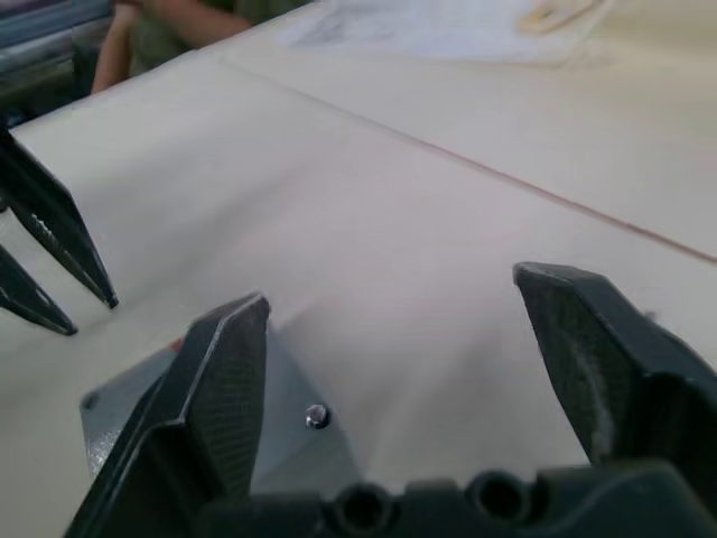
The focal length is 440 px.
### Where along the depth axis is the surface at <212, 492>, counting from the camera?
66mm

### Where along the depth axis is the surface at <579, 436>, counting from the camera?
74mm

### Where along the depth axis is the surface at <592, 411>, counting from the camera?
70mm

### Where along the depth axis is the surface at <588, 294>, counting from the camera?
72mm

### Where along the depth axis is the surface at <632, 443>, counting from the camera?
63mm

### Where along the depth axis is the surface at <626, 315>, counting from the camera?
67mm

